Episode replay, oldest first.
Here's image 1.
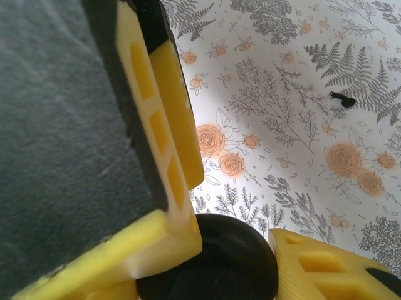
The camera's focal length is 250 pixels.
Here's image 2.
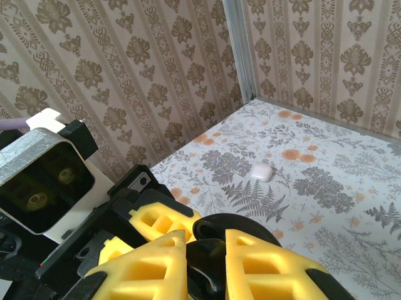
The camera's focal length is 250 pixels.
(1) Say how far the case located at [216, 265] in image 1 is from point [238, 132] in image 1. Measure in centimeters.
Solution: Looks like 24.5 cm.
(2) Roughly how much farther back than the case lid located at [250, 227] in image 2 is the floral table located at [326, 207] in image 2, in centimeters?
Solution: Roughly 36.4 cm.
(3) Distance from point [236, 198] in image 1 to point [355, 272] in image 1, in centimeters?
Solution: Looks like 22.7 cm.
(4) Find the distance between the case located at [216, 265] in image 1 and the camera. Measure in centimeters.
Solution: Estimated at 7.0 cm.
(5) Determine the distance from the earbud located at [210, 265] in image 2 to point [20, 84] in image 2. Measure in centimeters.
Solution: I get 62.8 cm.
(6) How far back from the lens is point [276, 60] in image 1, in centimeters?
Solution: About 33.3 cm.
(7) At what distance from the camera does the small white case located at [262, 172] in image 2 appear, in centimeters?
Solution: Roughly 56.3 cm.
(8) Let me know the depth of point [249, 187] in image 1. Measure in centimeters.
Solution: That's 29.0 cm.
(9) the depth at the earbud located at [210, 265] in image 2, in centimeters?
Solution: It's roughly 8.8 cm from the lens.
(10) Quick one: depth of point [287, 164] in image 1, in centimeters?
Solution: Estimated at 29.9 cm.
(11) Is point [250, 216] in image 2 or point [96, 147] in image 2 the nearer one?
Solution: That would be point [96, 147] in image 2.
